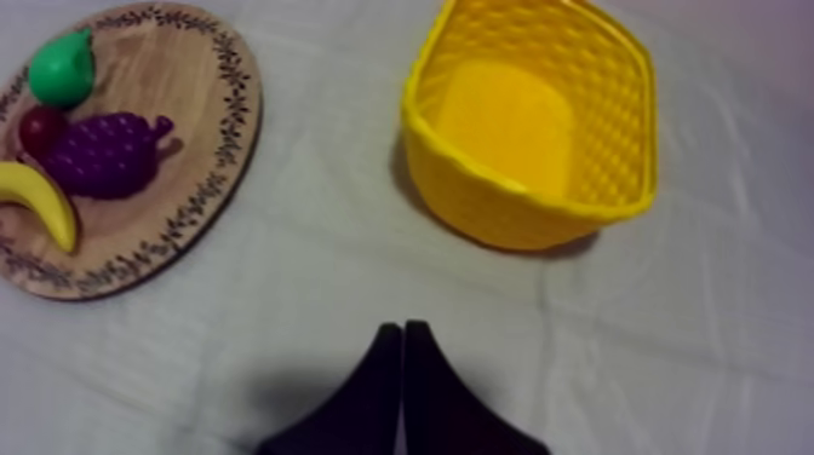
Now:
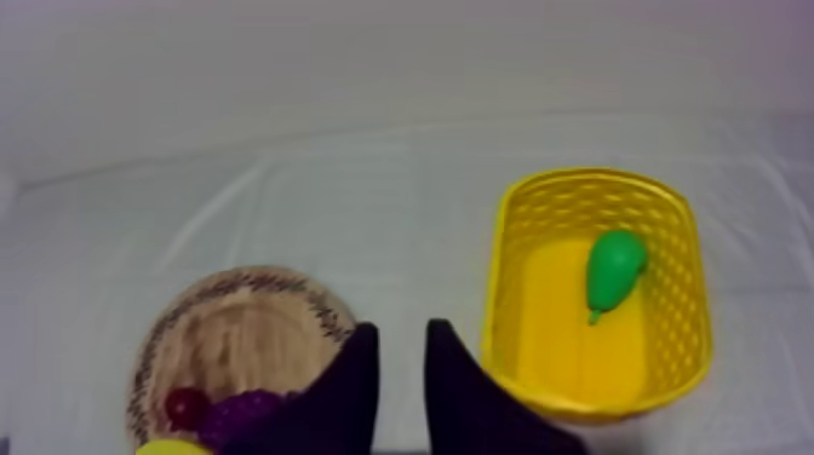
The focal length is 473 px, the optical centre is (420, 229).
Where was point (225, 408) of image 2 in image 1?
[85, 127]
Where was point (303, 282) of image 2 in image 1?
[215, 24]
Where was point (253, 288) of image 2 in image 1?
[160, 23]
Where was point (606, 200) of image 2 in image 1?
[564, 33]
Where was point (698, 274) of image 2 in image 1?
[648, 118]
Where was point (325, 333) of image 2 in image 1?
[221, 75]
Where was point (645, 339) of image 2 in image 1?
[566, 184]
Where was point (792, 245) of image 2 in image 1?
[726, 171]
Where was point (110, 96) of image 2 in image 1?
out of view
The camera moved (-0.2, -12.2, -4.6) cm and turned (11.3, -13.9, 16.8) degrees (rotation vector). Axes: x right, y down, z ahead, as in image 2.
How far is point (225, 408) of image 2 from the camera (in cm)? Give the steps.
Match in image 1: (85, 127)
Lens distortion: too large to triangulate
Estimated depth ≈ 40.1 cm
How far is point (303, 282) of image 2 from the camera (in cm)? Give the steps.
Match in image 1: (215, 24)
Lens distortion: too large to triangulate
Estimated depth ≈ 50.2 cm
